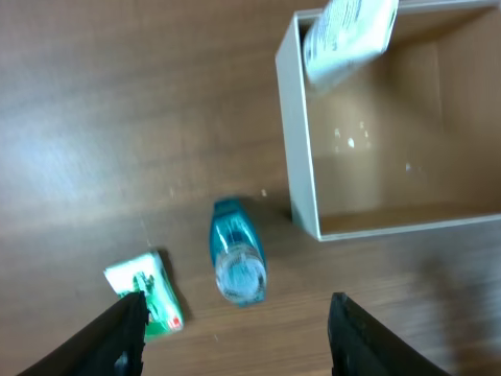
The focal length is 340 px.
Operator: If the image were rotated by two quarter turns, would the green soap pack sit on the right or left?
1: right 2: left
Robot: 1
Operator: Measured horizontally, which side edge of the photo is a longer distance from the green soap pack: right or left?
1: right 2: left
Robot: 1
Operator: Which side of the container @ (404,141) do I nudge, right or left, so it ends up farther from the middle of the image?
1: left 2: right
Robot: 1
